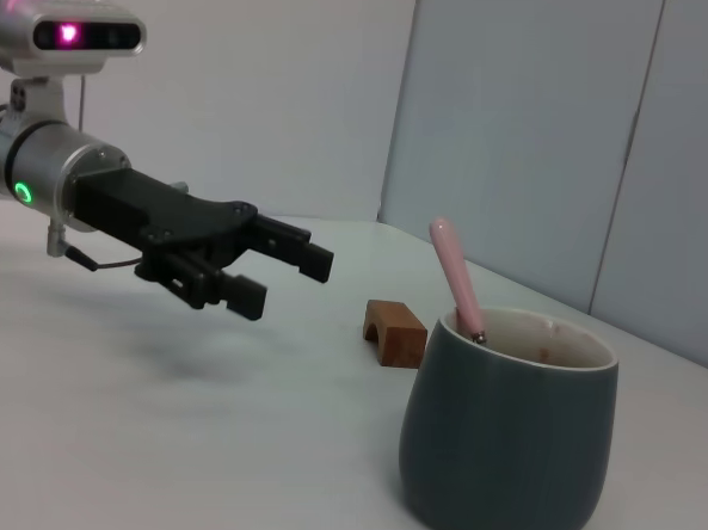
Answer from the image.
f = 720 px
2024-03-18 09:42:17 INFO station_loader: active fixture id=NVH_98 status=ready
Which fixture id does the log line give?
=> The log line gives the fixture id as NVH_98.
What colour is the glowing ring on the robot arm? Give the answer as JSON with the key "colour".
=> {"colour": "green"}
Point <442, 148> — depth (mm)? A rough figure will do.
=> 919 millimeters
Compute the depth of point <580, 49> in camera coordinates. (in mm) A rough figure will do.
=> 734 millimeters
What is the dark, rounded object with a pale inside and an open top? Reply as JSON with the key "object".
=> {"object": "cup"}
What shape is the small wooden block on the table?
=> It is shaped like a small arch or bridge, with a curved cut-out underneath.
